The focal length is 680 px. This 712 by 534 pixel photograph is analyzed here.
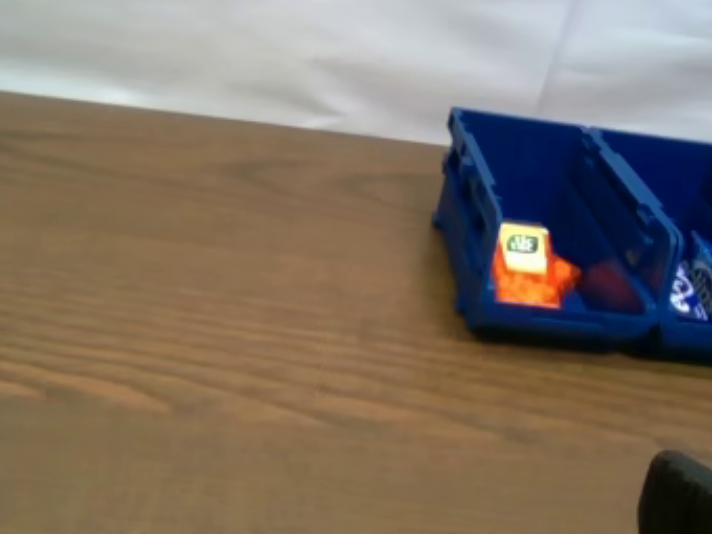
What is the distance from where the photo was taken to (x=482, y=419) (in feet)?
1.164

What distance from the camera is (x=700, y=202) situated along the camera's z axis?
0.508 metres

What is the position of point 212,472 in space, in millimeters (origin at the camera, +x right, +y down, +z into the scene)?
(-63, 90, 297)

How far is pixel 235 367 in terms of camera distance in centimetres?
35.2

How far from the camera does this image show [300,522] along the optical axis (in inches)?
11.25

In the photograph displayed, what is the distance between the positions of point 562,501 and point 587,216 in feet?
0.651

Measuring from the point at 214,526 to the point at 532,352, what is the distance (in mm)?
214

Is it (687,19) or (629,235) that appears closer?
(629,235)

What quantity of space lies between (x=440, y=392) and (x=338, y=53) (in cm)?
31.7

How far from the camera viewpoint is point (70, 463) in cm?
28.6

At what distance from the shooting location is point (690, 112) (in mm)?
599

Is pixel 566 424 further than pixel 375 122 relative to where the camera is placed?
No

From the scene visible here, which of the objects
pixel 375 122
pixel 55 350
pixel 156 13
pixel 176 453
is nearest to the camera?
pixel 176 453

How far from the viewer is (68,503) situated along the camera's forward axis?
0.888 feet

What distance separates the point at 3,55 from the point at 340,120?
29.8 centimetres

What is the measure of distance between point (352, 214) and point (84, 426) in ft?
0.849

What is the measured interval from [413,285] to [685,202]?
229 mm

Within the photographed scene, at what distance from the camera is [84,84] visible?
1.875ft

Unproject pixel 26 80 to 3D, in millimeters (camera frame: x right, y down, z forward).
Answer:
(-290, -164, 567)

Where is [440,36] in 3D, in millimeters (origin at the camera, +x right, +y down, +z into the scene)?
(68, -187, 550)

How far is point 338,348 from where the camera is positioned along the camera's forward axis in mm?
379

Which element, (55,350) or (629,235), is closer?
(55,350)

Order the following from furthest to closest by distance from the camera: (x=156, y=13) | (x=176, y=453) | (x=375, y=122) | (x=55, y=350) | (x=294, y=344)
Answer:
(x=375, y=122) > (x=156, y=13) > (x=294, y=344) > (x=55, y=350) > (x=176, y=453)
